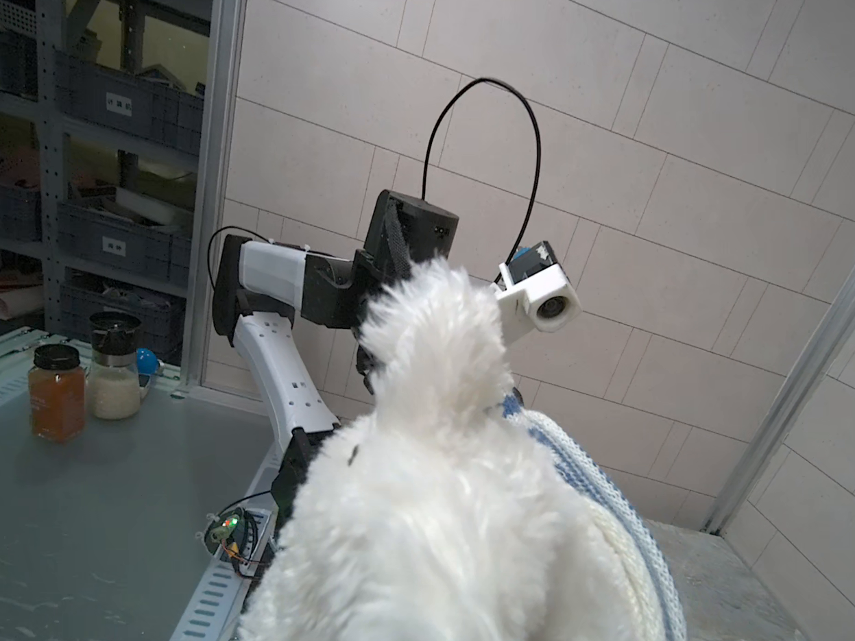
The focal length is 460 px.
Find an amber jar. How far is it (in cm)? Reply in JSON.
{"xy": [56, 379], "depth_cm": 54.9}
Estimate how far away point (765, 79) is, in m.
0.678
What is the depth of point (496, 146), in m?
0.693
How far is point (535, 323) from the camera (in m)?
0.317
